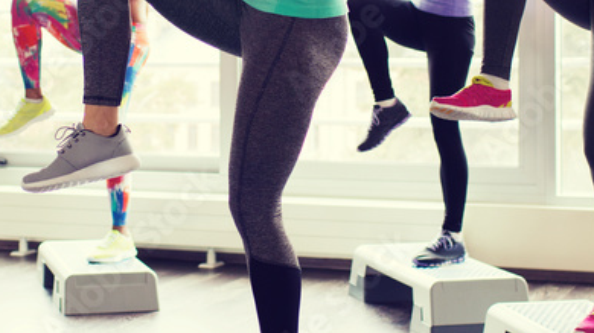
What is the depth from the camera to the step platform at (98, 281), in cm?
344.7
